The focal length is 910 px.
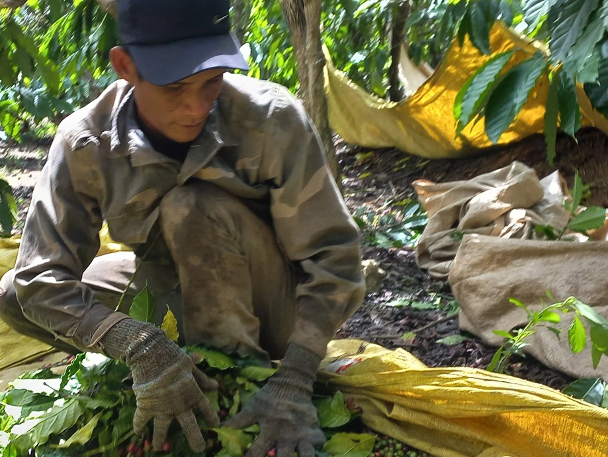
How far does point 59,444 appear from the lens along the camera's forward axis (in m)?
2.01

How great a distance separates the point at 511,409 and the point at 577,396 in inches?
19.4

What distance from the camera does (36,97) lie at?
403 cm

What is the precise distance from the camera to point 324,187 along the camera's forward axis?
204 centimetres

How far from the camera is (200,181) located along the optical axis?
2.03 meters

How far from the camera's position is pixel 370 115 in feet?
15.6

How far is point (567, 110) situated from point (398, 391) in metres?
0.86

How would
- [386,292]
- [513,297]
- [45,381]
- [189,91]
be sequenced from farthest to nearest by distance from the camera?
[386,292], [513,297], [45,381], [189,91]

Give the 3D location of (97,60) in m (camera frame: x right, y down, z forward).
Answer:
(-0.91, -0.74, 3.99)

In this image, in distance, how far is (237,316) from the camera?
2.13 m

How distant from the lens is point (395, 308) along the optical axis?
124 inches

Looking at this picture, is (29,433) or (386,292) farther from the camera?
(386,292)

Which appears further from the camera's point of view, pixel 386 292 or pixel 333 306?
pixel 386 292

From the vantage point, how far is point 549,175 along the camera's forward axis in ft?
12.1

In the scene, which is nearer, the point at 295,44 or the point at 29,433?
the point at 29,433

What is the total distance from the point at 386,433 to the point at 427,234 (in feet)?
4.95

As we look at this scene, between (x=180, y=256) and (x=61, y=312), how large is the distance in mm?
299

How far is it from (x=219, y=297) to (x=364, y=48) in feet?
12.4

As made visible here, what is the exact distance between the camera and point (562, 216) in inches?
127

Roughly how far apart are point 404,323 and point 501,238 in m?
0.42

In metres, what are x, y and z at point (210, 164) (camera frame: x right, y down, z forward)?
(-0.21, -0.14, 2.01)

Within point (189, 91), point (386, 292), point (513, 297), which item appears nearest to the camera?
point (189, 91)

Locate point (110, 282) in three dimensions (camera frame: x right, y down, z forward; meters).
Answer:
(-0.52, 0.14, 2.41)
